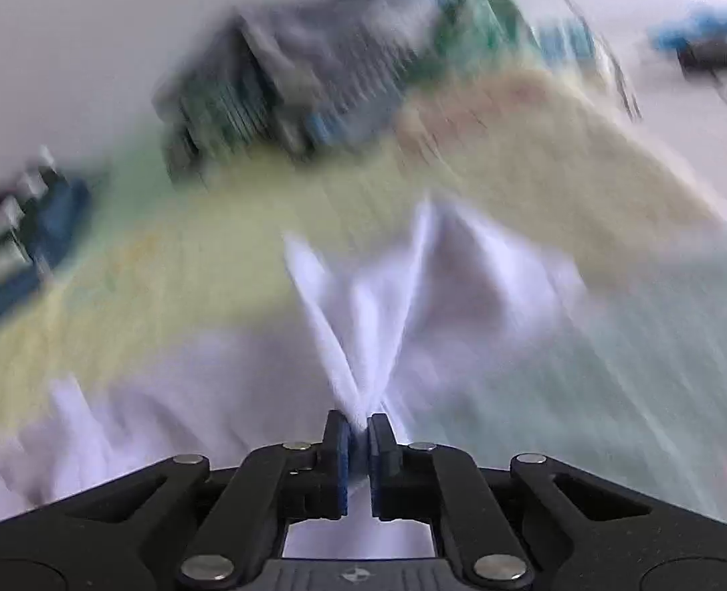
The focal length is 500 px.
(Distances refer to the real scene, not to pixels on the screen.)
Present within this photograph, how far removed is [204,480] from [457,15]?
429mm

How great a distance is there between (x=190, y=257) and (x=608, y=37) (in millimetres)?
655

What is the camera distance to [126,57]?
0.528 meters

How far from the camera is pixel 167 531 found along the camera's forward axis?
68mm

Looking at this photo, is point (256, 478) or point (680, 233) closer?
point (256, 478)

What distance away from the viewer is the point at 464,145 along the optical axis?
1.053ft

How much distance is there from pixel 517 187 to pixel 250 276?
179 mm

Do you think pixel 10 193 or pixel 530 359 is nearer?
pixel 530 359

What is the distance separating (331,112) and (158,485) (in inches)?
13.11

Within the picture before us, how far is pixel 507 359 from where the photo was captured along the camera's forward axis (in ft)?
0.679

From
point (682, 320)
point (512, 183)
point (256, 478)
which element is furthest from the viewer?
point (512, 183)

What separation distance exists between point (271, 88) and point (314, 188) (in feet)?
0.408

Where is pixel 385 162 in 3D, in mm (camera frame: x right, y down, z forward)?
(16, -95, 345)

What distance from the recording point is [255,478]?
3.28 inches

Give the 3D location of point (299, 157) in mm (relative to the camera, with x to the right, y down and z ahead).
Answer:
(-50, -110, 383)

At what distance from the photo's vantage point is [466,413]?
7.81 inches

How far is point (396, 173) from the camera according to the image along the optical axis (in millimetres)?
331

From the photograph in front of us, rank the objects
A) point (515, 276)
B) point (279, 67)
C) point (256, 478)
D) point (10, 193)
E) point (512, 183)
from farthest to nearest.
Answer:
point (10, 193)
point (279, 67)
point (512, 183)
point (515, 276)
point (256, 478)

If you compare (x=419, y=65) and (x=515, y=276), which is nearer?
(x=515, y=276)

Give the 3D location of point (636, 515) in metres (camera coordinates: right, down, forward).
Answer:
(0.046, 0.037, 0.068)

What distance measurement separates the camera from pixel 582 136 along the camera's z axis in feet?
0.922

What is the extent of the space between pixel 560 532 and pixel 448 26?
425 millimetres

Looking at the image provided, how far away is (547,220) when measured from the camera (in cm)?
24.8
